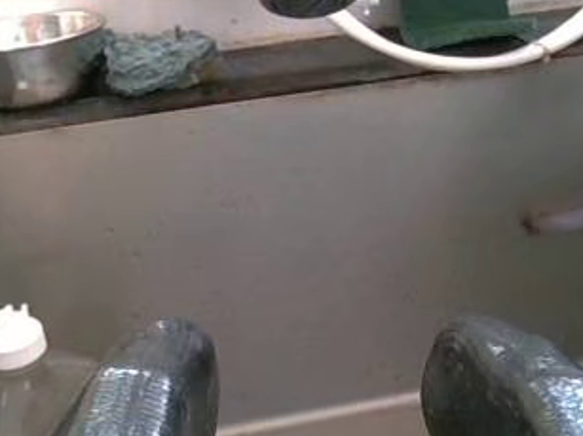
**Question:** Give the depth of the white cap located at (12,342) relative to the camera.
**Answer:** The depth is 32.1 cm.

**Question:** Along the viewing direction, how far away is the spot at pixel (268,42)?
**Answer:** Close to 45.5 cm.

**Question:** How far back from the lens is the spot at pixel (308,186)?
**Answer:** Approximately 42.8 cm.

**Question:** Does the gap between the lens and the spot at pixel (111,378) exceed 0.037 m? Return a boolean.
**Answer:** True

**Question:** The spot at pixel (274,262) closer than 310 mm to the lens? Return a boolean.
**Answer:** False

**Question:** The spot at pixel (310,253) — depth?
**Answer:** It's about 44.6 cm away.

